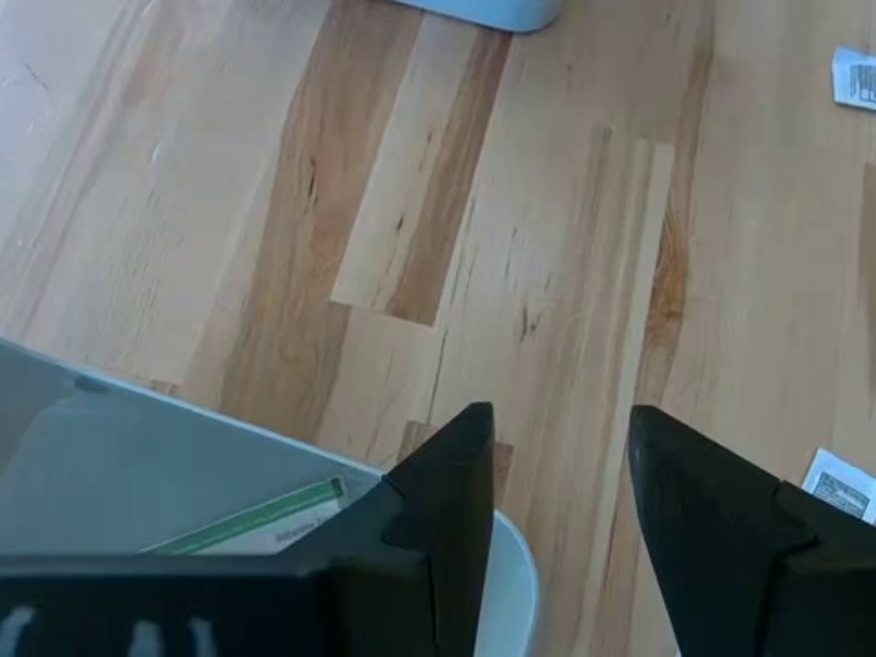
pre-approach end effector alignment for the green-and-white strip packet at [260, 530]: left by 10.6 centimetres, down by 8.7 centimetres
